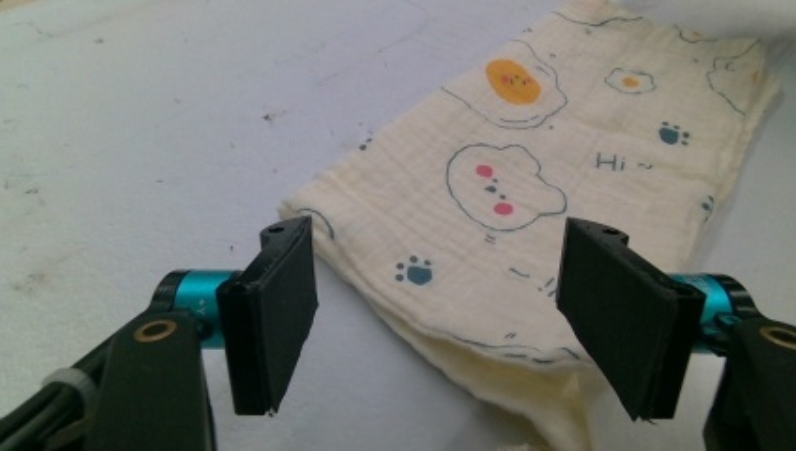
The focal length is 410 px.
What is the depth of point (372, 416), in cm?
13.4
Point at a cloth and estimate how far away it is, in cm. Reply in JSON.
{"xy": [596, 126], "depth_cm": 22.7}
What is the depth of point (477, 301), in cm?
15.3
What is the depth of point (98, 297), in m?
0.16
